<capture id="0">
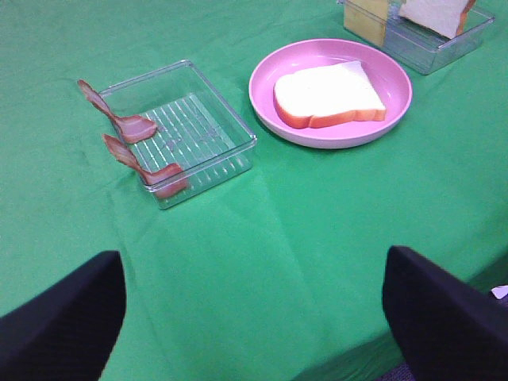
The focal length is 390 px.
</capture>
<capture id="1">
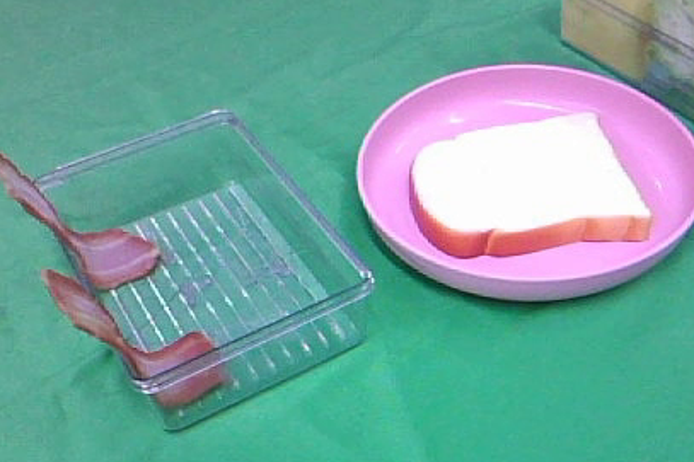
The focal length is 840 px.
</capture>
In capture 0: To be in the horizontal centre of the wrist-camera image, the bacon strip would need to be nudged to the right.
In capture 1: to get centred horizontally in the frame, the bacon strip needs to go right.
